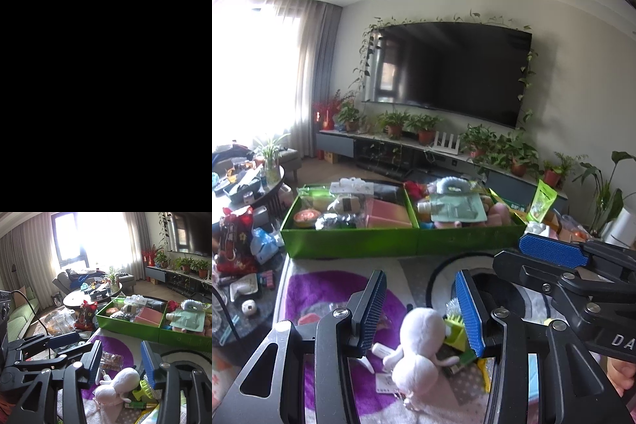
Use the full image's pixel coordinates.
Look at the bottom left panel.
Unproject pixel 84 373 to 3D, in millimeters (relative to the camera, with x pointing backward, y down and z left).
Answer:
(-72, 39, 16)

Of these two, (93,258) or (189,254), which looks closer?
(189,254)

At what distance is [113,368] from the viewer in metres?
0.314

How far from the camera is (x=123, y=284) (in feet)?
6.293

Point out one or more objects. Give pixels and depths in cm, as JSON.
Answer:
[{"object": "snack packet", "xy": [111, 360], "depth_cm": 32.8}, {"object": "small green bottle", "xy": [138, 404], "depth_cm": 19.8}, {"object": "round dark coffee table", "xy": [78, 301], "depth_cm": 119.5}, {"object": "yellow-green hair clip", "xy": [144, 389], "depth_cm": 19.8}]

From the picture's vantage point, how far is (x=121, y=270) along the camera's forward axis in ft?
8.324

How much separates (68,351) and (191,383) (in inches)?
4.91

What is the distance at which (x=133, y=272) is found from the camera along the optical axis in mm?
2572

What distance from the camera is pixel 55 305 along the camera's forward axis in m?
2.378

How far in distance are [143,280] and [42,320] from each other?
2.563m

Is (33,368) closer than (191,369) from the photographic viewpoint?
Yes

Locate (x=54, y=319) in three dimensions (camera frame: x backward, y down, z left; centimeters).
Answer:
(-88.6, 1.3, 44.0)

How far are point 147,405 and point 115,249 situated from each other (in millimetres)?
2806

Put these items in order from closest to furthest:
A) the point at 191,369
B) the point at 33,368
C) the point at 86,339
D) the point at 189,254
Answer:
1. the point at 33,368
2. the point at 191,369
3. the point at 86,339
4. the point at 189,254

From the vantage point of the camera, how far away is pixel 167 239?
148.8 cm

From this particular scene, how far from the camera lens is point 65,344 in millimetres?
169

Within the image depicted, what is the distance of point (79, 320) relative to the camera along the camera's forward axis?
859mm

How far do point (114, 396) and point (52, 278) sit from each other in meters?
2.564
